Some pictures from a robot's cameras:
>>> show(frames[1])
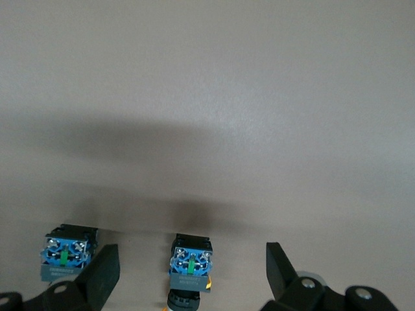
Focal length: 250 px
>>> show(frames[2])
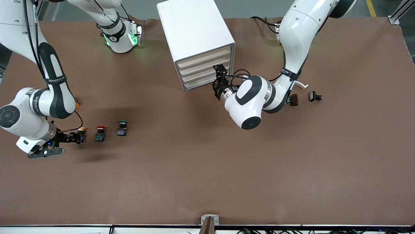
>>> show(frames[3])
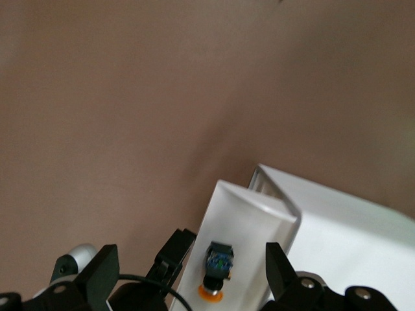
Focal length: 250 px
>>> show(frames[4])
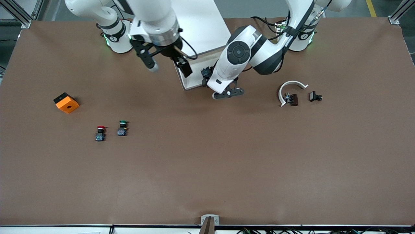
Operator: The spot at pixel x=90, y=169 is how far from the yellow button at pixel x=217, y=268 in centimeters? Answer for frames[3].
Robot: Around 38.0 centimetres.
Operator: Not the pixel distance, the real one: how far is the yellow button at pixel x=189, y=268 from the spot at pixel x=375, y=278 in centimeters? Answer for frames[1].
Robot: Around 20.5 centimetres.
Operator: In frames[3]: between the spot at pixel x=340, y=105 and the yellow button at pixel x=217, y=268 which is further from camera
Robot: The spot at pixel x=340, y=105.
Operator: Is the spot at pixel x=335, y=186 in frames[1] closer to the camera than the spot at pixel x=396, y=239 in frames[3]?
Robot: Yes.
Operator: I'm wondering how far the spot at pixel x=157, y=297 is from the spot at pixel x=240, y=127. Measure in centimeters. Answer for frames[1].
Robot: Around 18.6 centimetres.
